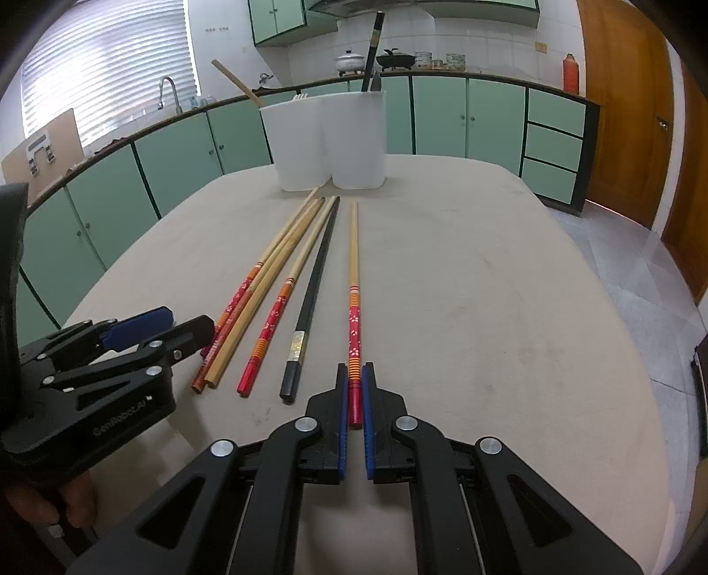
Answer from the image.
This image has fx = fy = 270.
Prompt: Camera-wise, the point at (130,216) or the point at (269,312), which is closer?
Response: point at (269,312)

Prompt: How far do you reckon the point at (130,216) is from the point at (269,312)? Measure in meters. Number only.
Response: 1.519

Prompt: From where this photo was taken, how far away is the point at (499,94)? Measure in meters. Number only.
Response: 1.062

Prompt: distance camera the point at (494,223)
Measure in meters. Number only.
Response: 0.225

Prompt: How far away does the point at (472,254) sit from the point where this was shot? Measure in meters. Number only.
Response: 0.192

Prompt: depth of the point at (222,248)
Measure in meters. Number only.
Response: 0.246

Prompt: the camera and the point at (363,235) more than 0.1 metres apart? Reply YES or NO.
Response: YES

